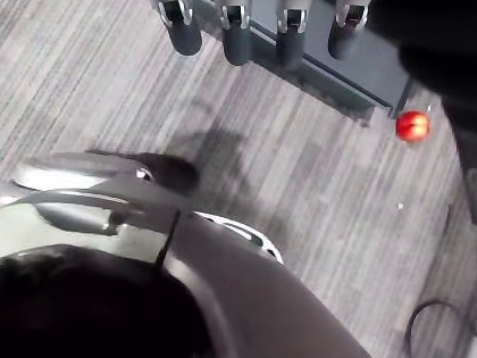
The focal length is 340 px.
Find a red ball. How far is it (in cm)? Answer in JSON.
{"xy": [413, 123], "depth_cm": 61.2}
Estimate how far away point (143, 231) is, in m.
0.14
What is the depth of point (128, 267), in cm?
12.5
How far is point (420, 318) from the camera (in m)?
0.65
